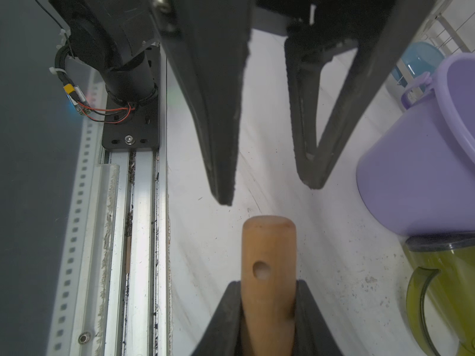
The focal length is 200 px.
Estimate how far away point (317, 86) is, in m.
0.104
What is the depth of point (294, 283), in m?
0.078
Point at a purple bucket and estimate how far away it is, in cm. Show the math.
Location: (434, 186)
Edges: (454, 55), (462, 230)
Span in the image = sqrt((462 - 454)**2 + (230 - 55)**2) = 175 px
Physical span ~ 20.2 cm
Distance from the camera = focal length * physical span / span in the image = 200 * 20.2 / 175 = 23.1 cm
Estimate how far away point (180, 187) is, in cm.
28.2
